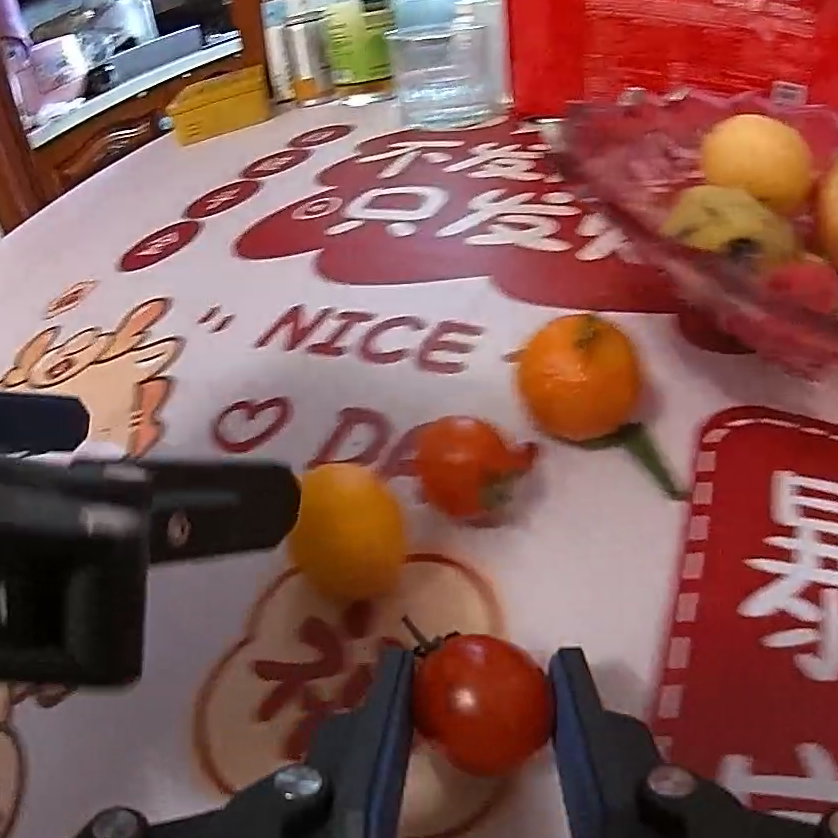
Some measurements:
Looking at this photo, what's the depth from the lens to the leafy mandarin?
16.7 cm
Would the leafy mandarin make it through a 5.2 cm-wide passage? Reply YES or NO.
YES
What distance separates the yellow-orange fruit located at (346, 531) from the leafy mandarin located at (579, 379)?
7.6 cm
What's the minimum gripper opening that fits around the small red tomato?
2.5 cm
